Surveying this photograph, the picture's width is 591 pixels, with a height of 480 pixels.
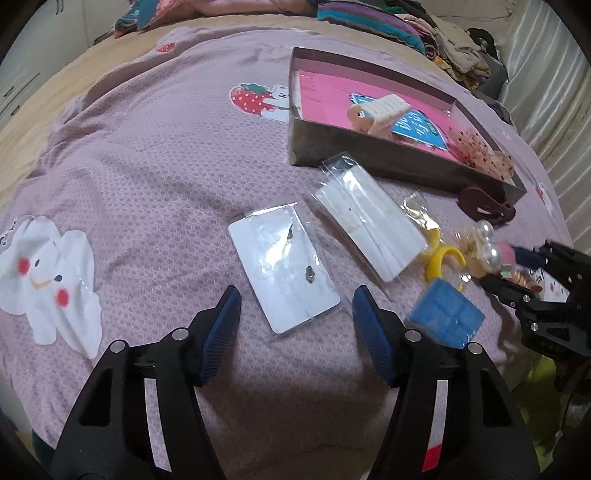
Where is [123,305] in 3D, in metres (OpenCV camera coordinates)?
(-0.099, 0.040, 0.099)

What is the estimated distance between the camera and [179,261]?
0.11 metres

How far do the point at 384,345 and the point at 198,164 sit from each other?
155mm

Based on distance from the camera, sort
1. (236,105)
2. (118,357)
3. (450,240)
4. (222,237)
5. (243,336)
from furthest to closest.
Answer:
(236,105), (450,240), (222,237), (243,336), (118,357)

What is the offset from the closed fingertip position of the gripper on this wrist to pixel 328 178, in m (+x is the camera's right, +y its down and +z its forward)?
(0.023, -0.074, 0.023)

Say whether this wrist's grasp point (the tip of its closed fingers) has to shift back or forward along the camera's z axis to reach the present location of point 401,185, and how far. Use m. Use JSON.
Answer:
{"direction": "forward", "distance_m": 0.036}

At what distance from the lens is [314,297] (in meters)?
0.11

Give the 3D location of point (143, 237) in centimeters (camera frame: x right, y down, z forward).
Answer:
(-9.1, 0.1, 11.5)

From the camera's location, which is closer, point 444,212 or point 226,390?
point 226,390

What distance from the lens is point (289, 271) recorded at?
117mm

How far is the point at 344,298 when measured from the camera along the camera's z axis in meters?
0.12

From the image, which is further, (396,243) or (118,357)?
(396,243)

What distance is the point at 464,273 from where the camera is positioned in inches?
5.52

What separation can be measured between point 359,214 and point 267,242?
55 mm

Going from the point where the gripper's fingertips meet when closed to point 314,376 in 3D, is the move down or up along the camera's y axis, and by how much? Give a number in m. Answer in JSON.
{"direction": "down", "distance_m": 0.036}

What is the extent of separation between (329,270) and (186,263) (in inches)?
3.16

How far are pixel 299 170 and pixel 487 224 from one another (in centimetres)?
15.9

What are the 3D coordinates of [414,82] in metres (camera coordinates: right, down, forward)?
(0.196, -0.252, 0.273)

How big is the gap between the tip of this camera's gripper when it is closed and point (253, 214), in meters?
0.05

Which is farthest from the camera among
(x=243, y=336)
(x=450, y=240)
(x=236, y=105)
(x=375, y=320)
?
(x=236, y=105)

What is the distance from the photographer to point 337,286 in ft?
0.40

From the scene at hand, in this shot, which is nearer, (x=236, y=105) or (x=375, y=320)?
(x=375, y=320)

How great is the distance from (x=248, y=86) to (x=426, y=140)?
21.7 cm

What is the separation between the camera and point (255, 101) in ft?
0.66

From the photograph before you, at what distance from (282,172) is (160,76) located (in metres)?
0.24

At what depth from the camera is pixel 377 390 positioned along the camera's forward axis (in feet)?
0.31

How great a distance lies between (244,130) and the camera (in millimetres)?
174
